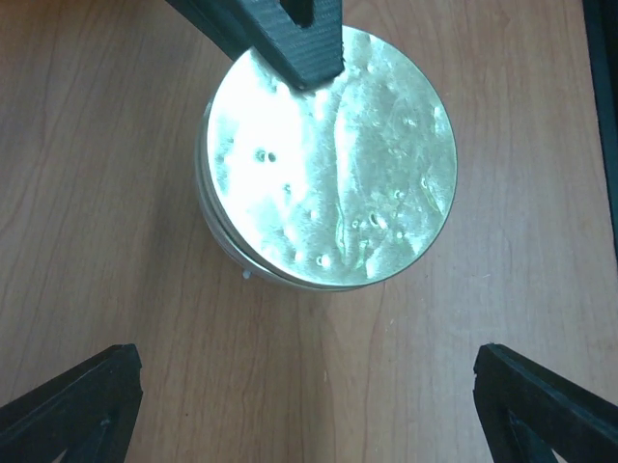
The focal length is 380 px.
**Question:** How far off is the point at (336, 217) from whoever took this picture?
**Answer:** Around 11.0 cm

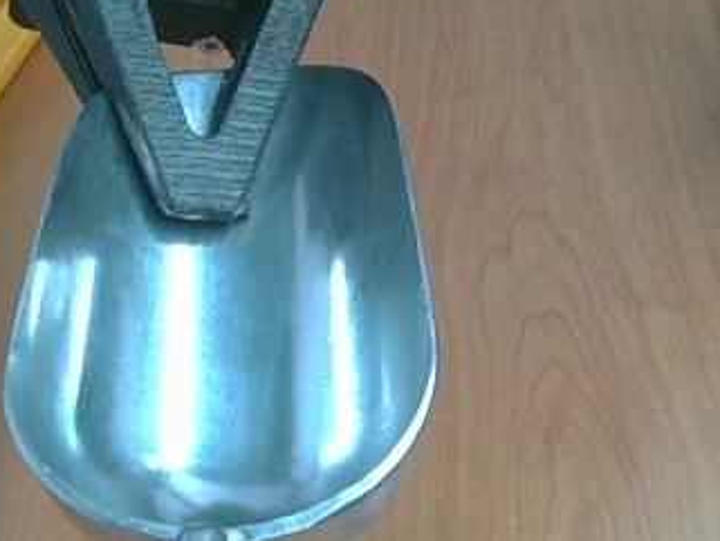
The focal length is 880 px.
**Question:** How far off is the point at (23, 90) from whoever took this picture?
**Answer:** Around 54.8 cm

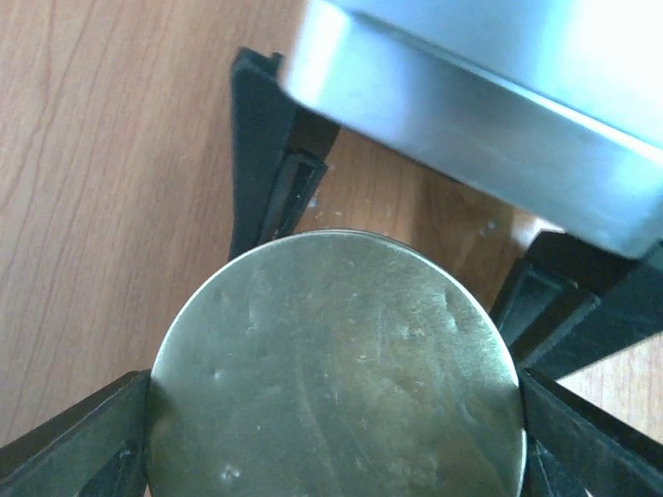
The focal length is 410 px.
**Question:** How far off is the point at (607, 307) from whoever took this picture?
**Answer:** Around 9.9 cm

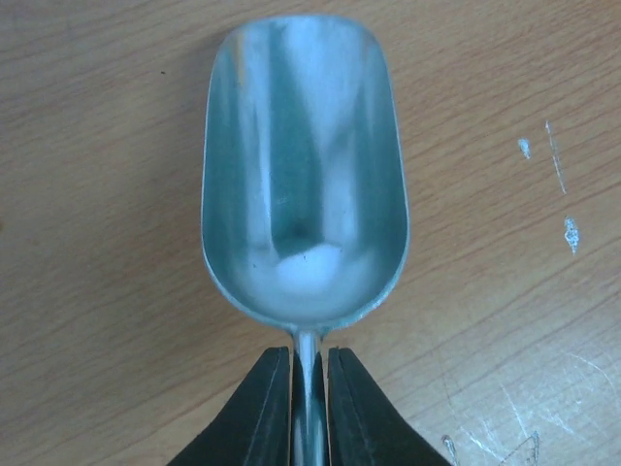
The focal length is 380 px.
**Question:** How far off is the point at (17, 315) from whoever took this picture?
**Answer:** Around 13.3 cm

